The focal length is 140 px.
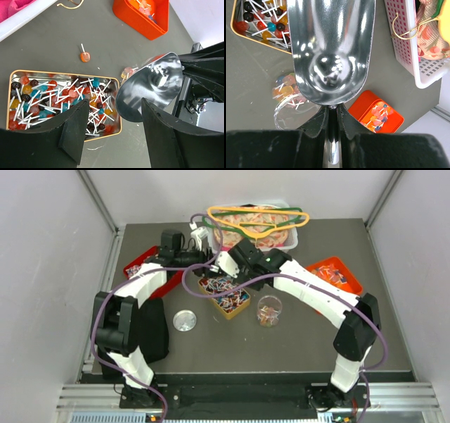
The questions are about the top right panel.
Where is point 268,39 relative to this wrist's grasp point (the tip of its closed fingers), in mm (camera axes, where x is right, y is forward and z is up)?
(-112, 78, 97)

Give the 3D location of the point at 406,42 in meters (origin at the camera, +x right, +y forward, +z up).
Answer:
(0.143, 0.282, 0.089)

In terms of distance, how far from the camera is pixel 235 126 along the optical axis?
28.6 centimetres

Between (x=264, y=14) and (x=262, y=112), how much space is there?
0.645 ft

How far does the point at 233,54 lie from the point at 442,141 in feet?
2.495

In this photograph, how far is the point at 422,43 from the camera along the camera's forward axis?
31.0 cm

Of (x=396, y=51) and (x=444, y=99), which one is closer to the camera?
(x=396, y=51)

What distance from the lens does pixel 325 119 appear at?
0.301ft

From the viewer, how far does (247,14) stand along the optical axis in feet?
0.666

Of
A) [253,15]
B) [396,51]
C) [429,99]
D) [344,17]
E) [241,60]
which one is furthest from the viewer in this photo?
[429,99]

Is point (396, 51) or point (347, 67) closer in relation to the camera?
point (347, 67)

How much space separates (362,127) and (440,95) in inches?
27.74

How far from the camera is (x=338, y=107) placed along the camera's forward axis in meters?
0.118

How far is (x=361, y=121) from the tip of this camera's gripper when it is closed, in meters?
0.336

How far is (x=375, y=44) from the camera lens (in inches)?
13.53

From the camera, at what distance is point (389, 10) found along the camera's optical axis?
0.955 ft

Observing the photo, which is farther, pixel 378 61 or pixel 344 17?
pixel 378 61

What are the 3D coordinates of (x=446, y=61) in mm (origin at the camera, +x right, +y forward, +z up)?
(280, 349, 62)

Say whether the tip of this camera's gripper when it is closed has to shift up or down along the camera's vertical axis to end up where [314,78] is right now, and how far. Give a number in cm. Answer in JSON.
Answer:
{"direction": "up", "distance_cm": 2.6}

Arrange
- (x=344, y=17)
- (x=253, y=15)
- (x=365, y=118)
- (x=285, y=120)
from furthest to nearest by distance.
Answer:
(x=365, y=118), (x=285, y=120), (x=253, y=15), (x=344, y=17)

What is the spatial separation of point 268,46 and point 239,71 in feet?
0.224

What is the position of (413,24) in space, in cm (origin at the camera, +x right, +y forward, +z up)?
(12.5, 22.6, 10.1)

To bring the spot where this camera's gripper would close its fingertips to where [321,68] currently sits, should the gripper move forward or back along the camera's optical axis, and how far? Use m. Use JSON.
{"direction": "back", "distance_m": 0.037}

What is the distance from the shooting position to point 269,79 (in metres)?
0.273

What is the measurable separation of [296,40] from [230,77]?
211 millimetres

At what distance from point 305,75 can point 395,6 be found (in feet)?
0.808

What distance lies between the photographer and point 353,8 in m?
0.103
